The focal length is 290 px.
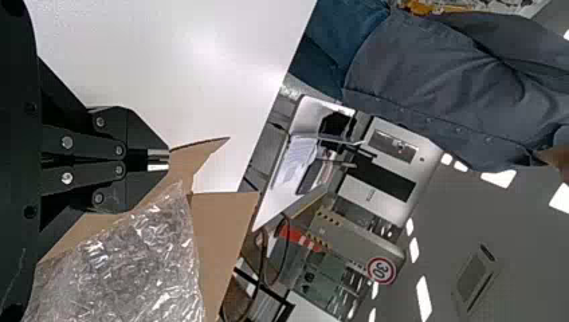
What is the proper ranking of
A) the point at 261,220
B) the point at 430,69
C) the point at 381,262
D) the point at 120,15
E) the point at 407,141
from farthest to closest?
the point at 407,141 → the point at 381,262 → the point at 261,220 → the point at 430,69 → the point at 120,15

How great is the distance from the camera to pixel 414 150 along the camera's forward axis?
356.18 inches

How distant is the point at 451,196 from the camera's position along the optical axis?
609.2 centimetres

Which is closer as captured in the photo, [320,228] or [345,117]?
[345,117]

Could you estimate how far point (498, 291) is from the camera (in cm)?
308.5

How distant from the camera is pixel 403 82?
2.849 feet

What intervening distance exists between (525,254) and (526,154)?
2.902 m

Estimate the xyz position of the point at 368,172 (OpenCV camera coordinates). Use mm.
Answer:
(2758, 413, 9603)

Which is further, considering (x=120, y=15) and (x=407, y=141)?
(x=407, y=141)

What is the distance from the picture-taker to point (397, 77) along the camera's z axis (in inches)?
34.26

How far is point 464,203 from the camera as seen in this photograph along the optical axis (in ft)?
16.979

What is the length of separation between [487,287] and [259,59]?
4.035 m

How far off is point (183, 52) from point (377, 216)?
989.9 cm

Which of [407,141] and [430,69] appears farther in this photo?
[407,141]

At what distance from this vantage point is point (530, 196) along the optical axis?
335.3 cm

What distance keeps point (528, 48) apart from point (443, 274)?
15.740 feet

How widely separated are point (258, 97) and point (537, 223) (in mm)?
3756

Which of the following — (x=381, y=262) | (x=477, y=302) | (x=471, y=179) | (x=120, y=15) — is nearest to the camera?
(x=120, y=15)

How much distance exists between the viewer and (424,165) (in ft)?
29.382

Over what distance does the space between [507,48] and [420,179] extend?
905.0 centimetres

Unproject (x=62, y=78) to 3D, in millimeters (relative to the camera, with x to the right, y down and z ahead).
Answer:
(-168, -61, 217)

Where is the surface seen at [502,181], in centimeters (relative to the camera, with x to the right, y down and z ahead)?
(317.9, 32.0, 420.2)

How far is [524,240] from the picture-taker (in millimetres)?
3069
